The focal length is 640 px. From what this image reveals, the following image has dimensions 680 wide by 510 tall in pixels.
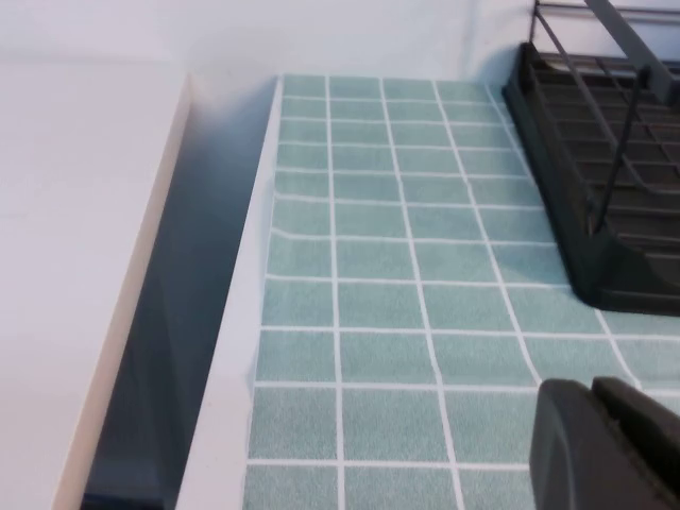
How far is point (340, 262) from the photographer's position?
1.186 feet

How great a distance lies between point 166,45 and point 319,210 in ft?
0.832

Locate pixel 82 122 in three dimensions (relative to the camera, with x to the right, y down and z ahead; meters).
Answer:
(-0.191, -0.102, 0.480)

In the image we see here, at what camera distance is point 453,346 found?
316mm

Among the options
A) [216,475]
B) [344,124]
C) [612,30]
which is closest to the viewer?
[216,475]

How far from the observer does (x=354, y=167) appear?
17.53 inches

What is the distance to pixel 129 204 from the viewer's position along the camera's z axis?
0.402 m

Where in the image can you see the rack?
[605,158]

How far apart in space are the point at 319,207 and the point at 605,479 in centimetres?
33.2

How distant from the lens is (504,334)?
12.79 inches

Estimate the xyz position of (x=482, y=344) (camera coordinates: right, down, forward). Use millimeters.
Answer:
(69, 41, 319)

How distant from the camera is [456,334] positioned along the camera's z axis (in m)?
0.323

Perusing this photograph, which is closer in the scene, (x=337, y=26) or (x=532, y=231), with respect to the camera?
(x=532, y=231)

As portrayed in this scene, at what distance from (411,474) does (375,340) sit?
0.074 metres

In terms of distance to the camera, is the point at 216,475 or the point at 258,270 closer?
the point at 216,475

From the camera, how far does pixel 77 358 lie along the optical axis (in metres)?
0.303

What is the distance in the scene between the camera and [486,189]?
433mm

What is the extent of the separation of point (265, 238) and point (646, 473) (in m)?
0.307
